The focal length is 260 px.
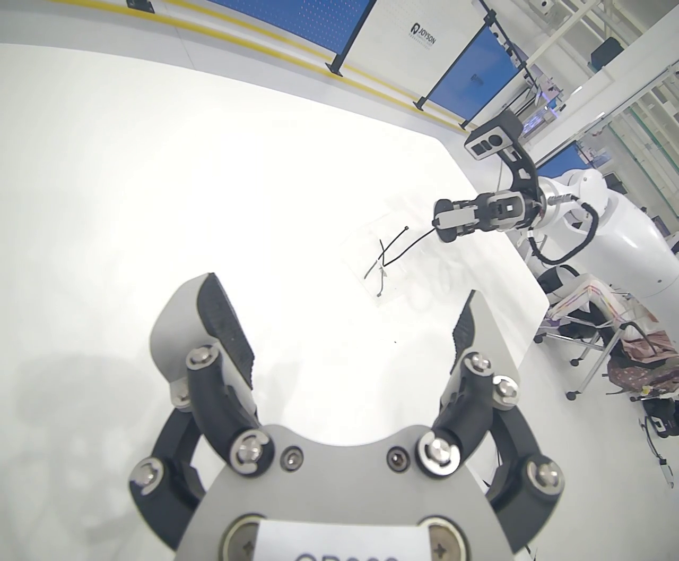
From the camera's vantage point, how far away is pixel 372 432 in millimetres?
235

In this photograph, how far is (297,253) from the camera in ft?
0.936

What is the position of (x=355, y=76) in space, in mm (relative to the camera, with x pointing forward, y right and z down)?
(2294, 107, -1910)

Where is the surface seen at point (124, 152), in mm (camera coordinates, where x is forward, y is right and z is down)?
(225, -206, -121)

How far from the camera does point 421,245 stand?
1.453 feet

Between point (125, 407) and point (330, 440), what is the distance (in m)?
0.150

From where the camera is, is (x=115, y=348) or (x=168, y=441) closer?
(x=168, y=441)

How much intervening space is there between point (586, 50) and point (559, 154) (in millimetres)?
1592

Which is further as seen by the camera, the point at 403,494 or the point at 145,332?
the point at 145,332

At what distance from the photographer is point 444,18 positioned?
214.5cm

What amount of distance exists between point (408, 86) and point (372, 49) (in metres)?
0.701

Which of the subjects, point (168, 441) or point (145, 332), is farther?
point (145, 332)

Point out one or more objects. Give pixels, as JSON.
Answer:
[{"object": "clear tray", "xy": [359, 246]}, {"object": "zip tie", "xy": [409, 246]}]

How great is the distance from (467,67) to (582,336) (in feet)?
10.021

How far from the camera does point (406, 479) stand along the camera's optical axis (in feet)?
0.172

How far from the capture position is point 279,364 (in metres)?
0.217

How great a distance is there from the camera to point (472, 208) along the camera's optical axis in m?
0.335

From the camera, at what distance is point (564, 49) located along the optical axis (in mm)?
3258
